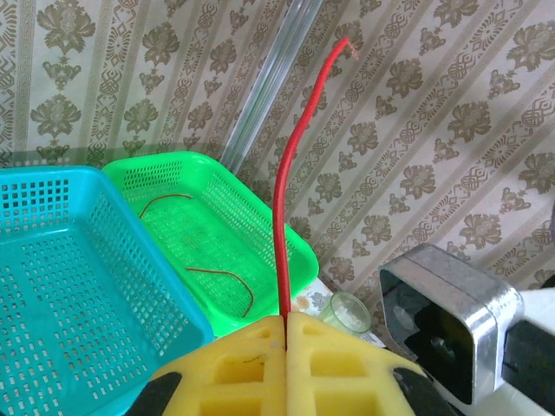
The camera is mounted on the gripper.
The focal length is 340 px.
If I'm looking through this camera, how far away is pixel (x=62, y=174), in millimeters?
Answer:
approx. 495 mm
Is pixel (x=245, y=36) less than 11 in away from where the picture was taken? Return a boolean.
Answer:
false
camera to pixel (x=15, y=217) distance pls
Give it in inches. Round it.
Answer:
approx. 19 in
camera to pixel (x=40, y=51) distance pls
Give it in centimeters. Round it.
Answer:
approx. 43 cm
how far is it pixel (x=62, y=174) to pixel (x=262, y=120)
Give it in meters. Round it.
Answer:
approx. 0.46 m
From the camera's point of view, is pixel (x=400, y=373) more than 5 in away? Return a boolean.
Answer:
false
